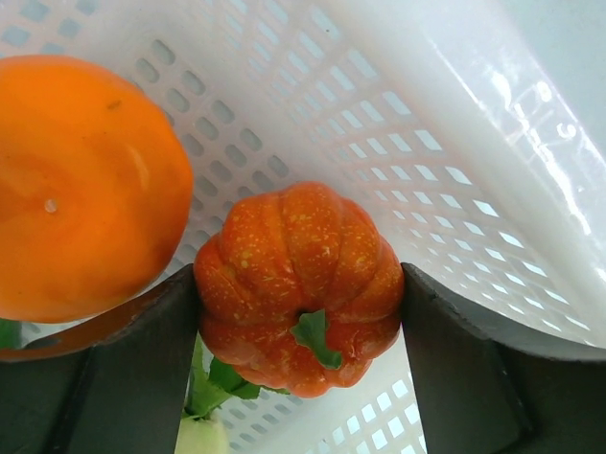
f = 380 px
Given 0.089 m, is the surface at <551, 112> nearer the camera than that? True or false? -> false
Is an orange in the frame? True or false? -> true
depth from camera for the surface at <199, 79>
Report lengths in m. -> approximately 0.134 m
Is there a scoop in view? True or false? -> false
